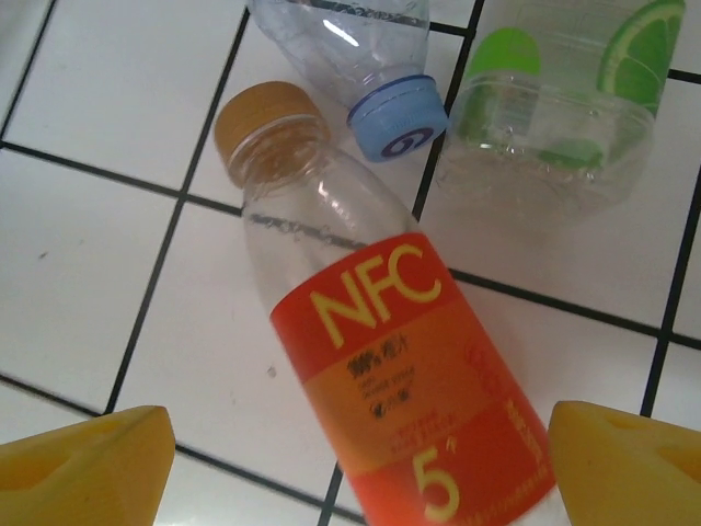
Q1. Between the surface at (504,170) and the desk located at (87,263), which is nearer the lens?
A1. The surface at (504,170)

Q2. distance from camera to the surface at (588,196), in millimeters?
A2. Approximately 136 mm

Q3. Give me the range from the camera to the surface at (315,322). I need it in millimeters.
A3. Approximately 116 mm

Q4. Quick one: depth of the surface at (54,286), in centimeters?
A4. Approximately 19.1 cm

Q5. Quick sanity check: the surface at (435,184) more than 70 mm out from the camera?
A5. Yes

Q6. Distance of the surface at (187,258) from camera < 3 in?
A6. No

